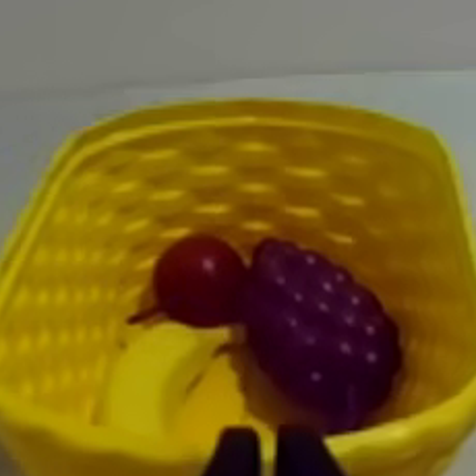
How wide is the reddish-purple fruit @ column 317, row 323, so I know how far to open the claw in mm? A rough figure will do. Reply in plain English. To fit around the reddish-purple fruit @ column 317, row 323, the fingers should spread 60 mm.
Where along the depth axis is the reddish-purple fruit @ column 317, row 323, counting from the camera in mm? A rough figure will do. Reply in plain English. By my estimate, the reddish-purple fruit @ column 317, row 323 is 356 mm from the camera.
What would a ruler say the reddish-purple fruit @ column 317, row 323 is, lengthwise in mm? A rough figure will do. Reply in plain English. The overall length of the reddish-purple fruit @ column 317, row 323 works out to 87 mm.
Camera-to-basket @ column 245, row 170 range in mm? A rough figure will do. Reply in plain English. The basket @ column 245, row 170 has a depth from the camera of 411 mm.
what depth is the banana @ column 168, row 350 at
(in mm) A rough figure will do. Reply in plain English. From where the picture was taken, the banana @ column 168, row 350 is about 378 mm away.
